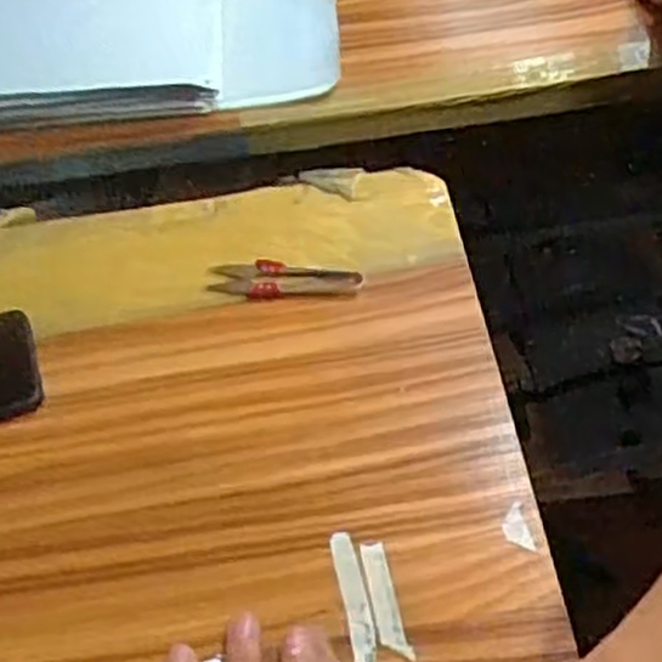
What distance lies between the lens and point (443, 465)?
1.760 ft

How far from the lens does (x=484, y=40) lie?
752 mm

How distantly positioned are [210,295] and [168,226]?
69 millimetres

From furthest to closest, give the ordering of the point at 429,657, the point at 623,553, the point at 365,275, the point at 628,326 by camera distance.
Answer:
the point at 628,326, the point at 623,553, the point at 365,275, the point at 429,657

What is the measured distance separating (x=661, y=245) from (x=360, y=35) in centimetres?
82.7

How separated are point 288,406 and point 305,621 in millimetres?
130

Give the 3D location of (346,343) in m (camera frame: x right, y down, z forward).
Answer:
(0.010, 0.007, 0.592)

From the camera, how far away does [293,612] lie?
497 mm

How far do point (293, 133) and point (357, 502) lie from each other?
0.323 metres

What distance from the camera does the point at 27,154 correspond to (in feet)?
2.382

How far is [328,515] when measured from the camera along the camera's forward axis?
0.525 m

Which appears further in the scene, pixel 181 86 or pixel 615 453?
pixel 615 453

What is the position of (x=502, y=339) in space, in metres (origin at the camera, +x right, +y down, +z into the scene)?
(0.271, 0.013, 1.510)

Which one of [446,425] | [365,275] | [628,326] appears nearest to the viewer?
[446,425]

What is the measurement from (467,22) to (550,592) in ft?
1.552

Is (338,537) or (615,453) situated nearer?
(338,537)

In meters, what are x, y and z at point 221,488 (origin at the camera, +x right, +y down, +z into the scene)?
(-0.061, 0.089, 0.538)

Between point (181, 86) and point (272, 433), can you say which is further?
point (181, 86)

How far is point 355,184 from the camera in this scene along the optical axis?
2.197 ft

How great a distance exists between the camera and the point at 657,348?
1.432 meters

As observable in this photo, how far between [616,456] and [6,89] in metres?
0.997

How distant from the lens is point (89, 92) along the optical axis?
69.0 cm

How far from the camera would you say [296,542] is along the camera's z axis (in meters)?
0.519
